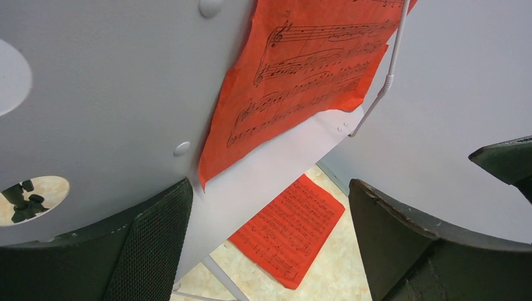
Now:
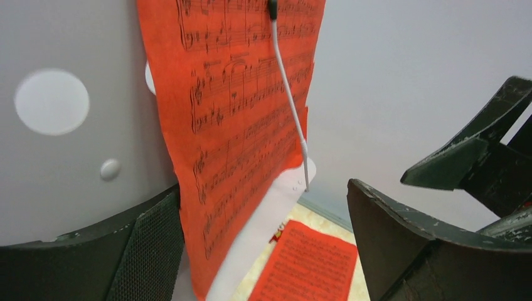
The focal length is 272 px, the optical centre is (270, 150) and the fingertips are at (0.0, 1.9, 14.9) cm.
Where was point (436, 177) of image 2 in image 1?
[507, 165]
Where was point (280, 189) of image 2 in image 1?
[323, 123]
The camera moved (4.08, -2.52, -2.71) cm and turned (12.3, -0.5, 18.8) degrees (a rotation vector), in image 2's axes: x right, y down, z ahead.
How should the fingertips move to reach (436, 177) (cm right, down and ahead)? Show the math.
Same point in image 1: (507, 165)
Lens distortion: small
Corrected for the turn = (507, 165) rotated by (-12.3, 0.5, -18.8) degrees = (514, 144)
Shift in x = 514 - 436 = 78 px
Pixels from centre = 514 - 270 = 244 px
Depth = (focal length * move right - pixels from centre * move ahead) / shift = (272 * 4.08 - 244 * (-2.71)) / 78 = (1109.76 - (-661.24)) / 78 = 1771 / 78 = 22.7 cm
Right of the camera ~ 14.0 cm
Down from the camera ~ 2.2 cm
From the fingertips = (right, down, depth) - fingertips = (14.0, 2.2, 22.7) - (0.0, 1.9, 14.9) = (14.0, 0.3, 7.8) cm
Would closing now pinch that exact spot? no
